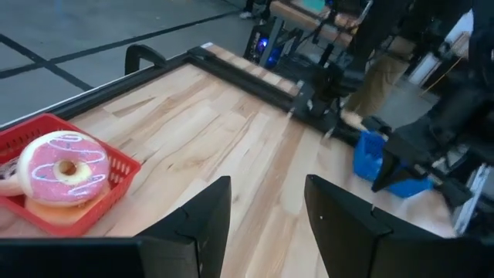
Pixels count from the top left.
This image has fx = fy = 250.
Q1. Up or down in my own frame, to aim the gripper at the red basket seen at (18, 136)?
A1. Down.

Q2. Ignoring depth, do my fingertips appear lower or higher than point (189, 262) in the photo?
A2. Higher.

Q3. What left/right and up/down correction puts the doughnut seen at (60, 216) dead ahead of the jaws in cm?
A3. Left: 20.8 centimetres and down: 10.7 centimetres.

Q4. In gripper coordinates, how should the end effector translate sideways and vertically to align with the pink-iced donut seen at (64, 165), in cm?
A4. Left: 20.7 centimetres and down: 5.9 centimetres.

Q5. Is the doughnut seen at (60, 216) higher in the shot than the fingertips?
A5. No.

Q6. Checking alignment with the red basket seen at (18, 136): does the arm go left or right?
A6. Left.

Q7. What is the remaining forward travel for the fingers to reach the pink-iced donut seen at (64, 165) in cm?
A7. 14.1 centimetres.

